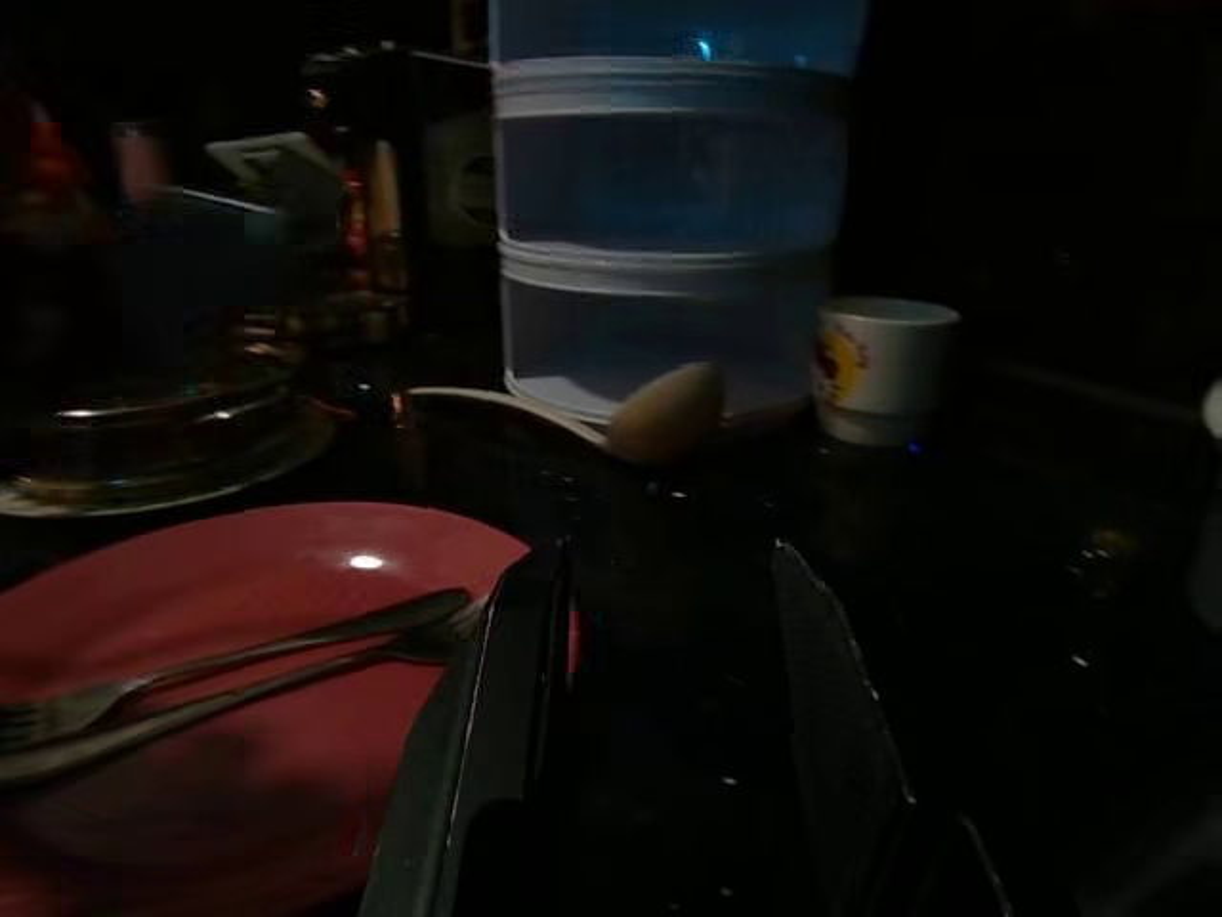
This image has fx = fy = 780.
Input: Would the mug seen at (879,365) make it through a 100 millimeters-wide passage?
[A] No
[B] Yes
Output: B
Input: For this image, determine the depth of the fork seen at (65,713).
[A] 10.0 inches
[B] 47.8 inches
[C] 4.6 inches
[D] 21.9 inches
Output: A
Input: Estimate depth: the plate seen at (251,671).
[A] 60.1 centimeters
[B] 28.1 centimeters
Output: B
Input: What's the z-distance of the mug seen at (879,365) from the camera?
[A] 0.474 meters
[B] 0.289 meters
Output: A
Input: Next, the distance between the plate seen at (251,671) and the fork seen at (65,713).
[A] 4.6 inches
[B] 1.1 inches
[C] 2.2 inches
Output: C
